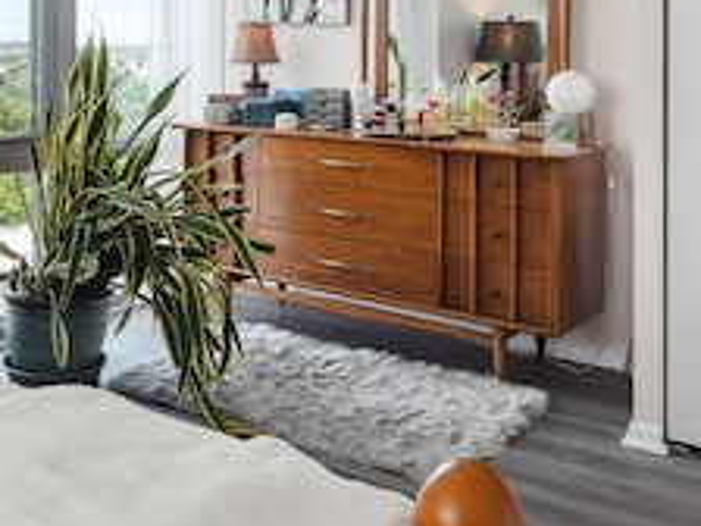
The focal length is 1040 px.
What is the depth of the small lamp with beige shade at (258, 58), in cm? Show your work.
Edges: (255, 21), (255, 96)
Real size ~ 32.3 cm
Apparent size = 96 - 21 = 75 px
Depth = focal length * real size / apparent size = 1040 * 32.3 / 75 = 447.9 cm
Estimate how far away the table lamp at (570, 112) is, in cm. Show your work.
Edges: (570, 68), (570, 146)
Real size ~ 27.2 cm
Apparent size = 146 - 68 = 78 px
Depth = focal length * real size / apparent size = 1040 * 27.2 / 78 = 362.7 cm
